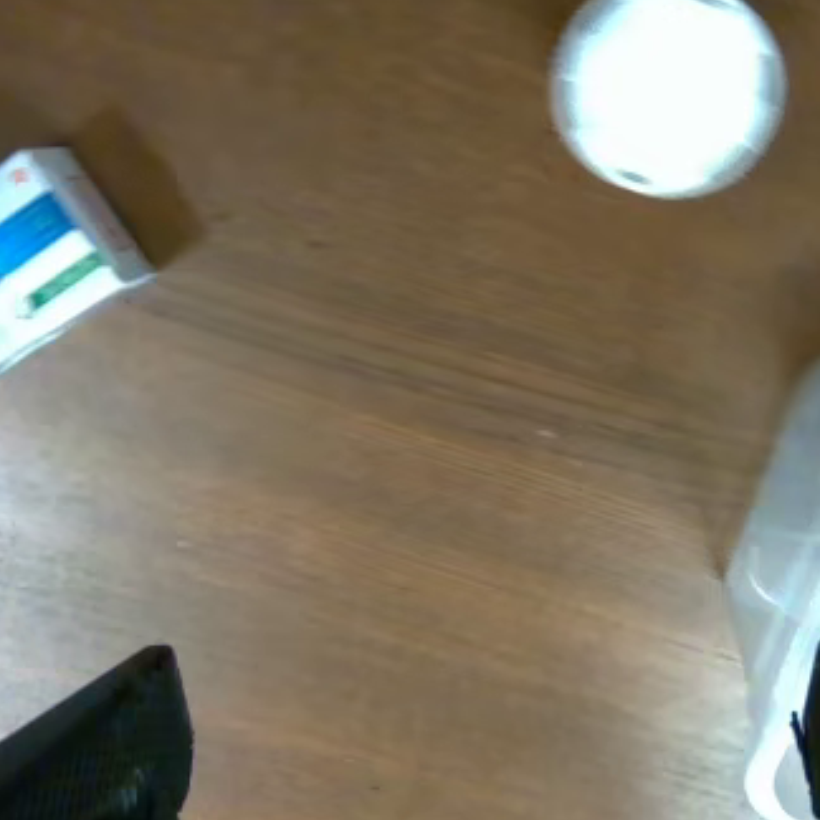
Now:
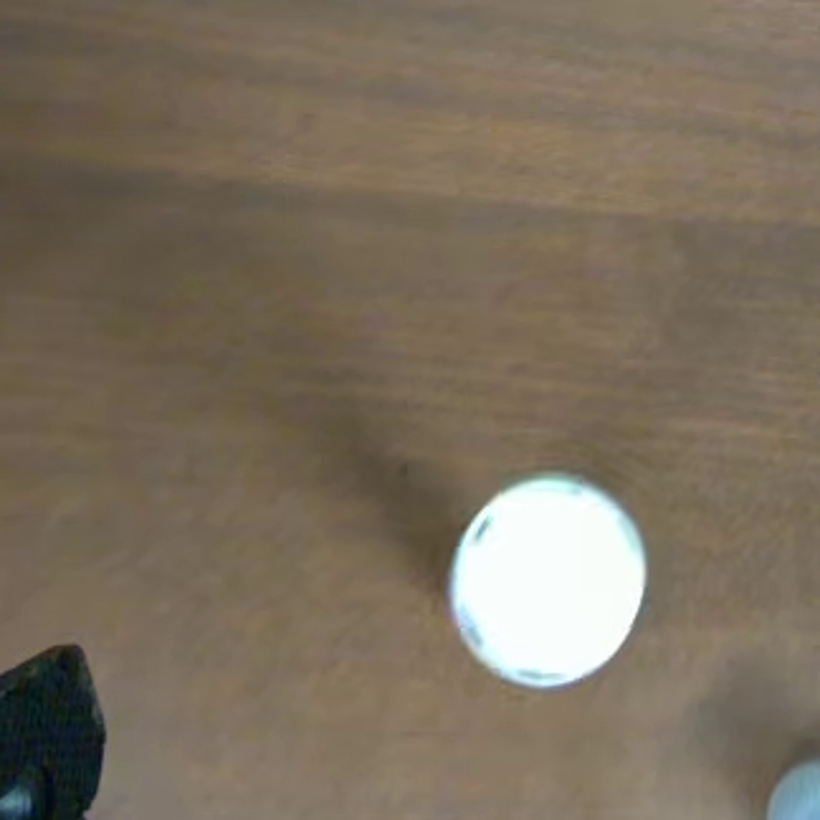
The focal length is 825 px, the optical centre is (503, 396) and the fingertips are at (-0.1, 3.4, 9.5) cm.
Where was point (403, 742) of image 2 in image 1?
[497, 218]
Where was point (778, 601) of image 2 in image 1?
out of view
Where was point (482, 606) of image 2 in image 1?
[591, 95]
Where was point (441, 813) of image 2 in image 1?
[517, 287]
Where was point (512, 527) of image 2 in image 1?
[642, 27]
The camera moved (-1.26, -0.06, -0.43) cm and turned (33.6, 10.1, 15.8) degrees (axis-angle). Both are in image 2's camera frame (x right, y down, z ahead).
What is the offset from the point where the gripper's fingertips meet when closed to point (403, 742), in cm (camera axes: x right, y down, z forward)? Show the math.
Same point in image 1: (497, 218)
Lens distortion: small
Without the rotation = (497, 218) rotated by (-33.6, -10.1, -15.8) degrees = (363, 747)
Shift in x = 363 - 403 = -40 px
Pixels from centre = 363 - 503 = -140 px
Depth = (focal length * move right - pixels from centre * move ahead) / shift = (825 * (-1.26) - (-140) * (-0.43)) / (-40) = (-1039.5 - 60.2) / (-40) = -1099.7 / (-40) = 27.5 cm
Right of the camera = (x - centre x) * depth / focal length = (403 - 503) * 27.5 / 825 = -3.3 cm
Down from the camera = (y - centre y) * depth / focal length = (742 - 396) * 27.5 / 825 = 11.5 cm
Offset = (right, down, depth) - fingertips = (-3.3, 11.5, 27.5) - (-0.1, 3.4, 9.5) = (-3.2, 8.1, 18.0) cm
If I closed now, would that point be between the fingertips? no
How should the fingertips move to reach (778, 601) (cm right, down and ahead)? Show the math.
Same point in image 1: out of view, so can't triangulate
Depth ≈ 28.9 cm
Right of the camera = (x - centre x) * depth / focal length = (778 - 503) * 28.9 / 825 = 9.6 cm
Down from the camera = (y - centre y) * depth / focal length = (601 - 396) * 28.9 / 825 = 7.2 cm
Offset = (right, down, depth) - fingertips = (9.6, 7.2, 28.9) - (-0.1, 3.4, 9.5) = (9.7, 3.8, 19.4) cm
If I closed now, would that point be between the fingertips? no
